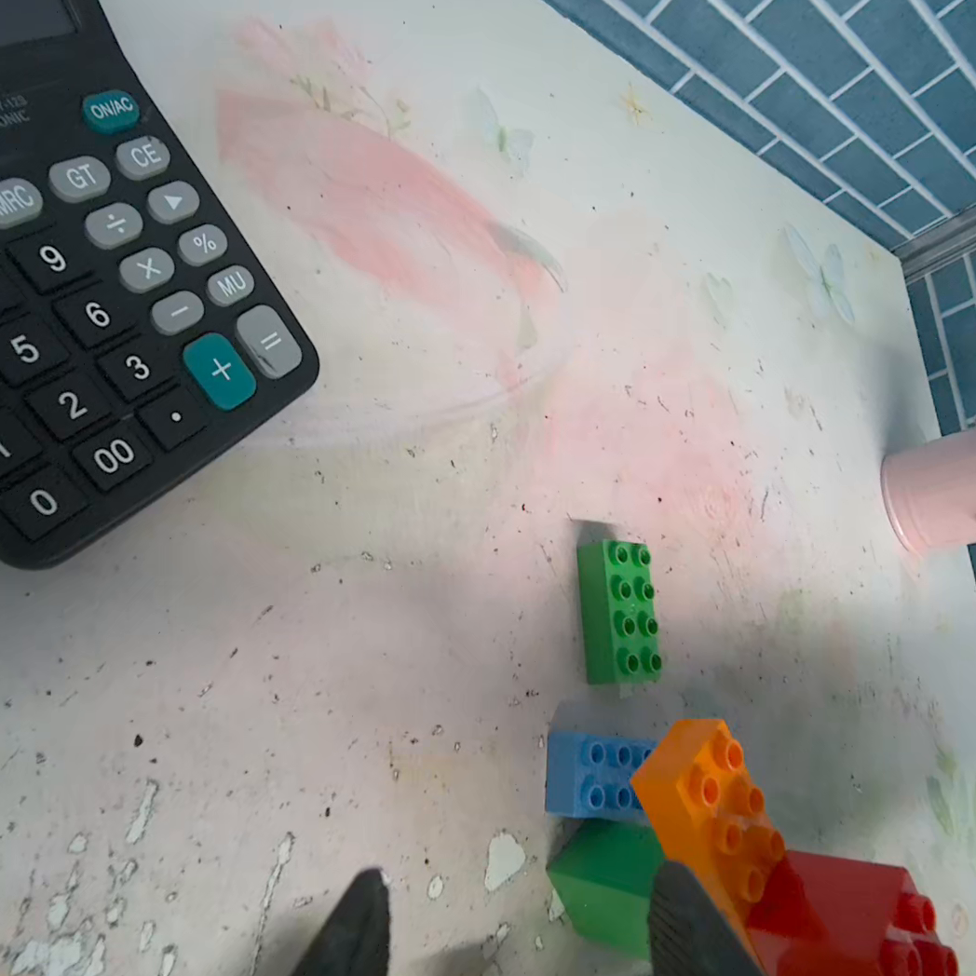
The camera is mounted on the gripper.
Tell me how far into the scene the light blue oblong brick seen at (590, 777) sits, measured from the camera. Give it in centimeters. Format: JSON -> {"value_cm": 26.6}
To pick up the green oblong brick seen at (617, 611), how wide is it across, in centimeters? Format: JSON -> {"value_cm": 3.6}
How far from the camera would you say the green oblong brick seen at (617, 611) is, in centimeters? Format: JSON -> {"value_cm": 29.7}
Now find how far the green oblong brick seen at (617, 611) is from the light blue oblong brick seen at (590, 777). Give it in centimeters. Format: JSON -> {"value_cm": 7.0}
